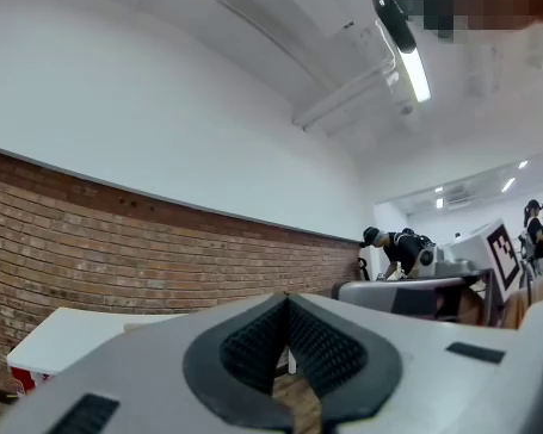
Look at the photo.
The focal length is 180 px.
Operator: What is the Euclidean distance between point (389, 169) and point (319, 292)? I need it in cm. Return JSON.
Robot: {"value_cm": 254}
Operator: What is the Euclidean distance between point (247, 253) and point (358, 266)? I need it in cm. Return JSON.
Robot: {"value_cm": 222}
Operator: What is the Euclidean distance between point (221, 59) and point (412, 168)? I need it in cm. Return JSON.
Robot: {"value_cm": 332}
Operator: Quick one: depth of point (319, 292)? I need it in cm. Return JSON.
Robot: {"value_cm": 203}
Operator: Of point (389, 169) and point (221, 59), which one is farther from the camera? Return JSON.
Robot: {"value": "point (389, 169)"}
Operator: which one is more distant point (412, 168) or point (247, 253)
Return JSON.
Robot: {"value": "point (412, 168)"}
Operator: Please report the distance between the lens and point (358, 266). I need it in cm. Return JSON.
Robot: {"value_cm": 285}
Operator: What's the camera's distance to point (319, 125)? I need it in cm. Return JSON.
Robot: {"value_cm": 264}
